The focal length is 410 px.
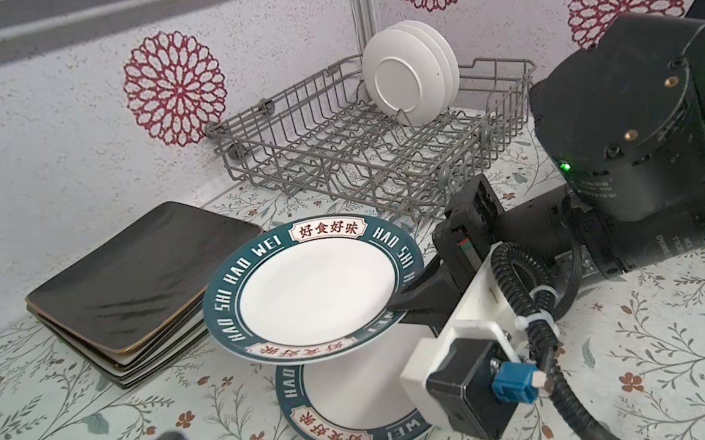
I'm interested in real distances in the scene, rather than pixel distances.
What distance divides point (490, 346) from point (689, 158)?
0.107 meters

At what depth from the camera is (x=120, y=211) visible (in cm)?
68.8

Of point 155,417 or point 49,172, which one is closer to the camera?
point 155,417

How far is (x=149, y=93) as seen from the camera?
683 mm

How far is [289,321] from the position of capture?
339 mm

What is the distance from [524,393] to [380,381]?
240 mm

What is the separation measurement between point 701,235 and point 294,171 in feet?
2.108

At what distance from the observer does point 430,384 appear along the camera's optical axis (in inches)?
7.17

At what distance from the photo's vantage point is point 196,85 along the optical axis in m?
0.735

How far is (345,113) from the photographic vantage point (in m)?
0.934

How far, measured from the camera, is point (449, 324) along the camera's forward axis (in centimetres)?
20.4

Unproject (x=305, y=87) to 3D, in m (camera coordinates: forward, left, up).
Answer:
(0.898, 0.098, 0.266)

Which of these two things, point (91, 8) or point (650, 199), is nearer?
point (650, 199)

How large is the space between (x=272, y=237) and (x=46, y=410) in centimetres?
28.5

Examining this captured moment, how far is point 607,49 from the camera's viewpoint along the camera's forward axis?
15.8 centimetres

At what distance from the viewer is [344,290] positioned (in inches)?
14.27

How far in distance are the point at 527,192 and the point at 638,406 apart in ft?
1.027

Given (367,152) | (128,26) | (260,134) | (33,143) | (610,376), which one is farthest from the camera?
(260,134)

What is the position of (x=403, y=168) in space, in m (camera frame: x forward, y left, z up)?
(0.690, -0.088, 0.081)

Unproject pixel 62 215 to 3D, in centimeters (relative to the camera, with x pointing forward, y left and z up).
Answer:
(63.5, 41.3, 0.6)

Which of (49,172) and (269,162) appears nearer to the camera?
(49,172)

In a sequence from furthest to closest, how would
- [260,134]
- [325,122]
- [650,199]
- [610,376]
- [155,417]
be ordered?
[325,122]
[260,134]
[155,417]
[610,376]
[650,199]

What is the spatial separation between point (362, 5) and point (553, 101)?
87.7 cm
